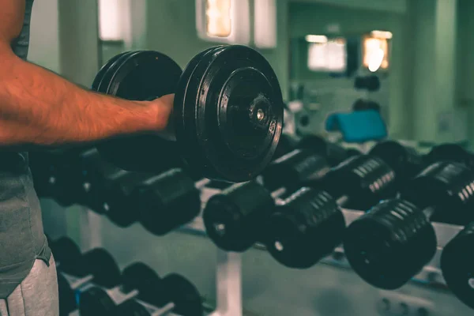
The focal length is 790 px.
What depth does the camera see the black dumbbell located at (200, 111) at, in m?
About 1.231 m.
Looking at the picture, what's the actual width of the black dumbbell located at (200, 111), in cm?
About 20.4 cm.
